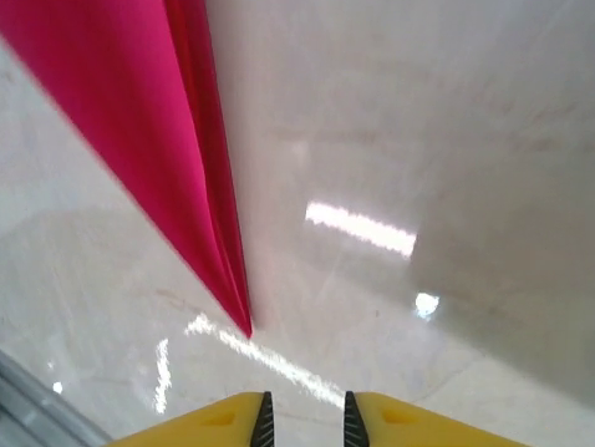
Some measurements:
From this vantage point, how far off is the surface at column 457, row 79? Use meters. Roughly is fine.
Somewhere near 0.09m.
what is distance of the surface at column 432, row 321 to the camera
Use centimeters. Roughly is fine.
It's 11cm away.
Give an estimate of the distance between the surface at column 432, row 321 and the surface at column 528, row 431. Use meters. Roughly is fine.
I get 0.03m.
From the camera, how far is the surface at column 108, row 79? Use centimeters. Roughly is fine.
Roughly 14cm from the viewpoint.
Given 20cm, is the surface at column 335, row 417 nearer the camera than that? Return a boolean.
true
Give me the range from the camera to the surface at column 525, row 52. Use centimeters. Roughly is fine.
8cm from the camera.
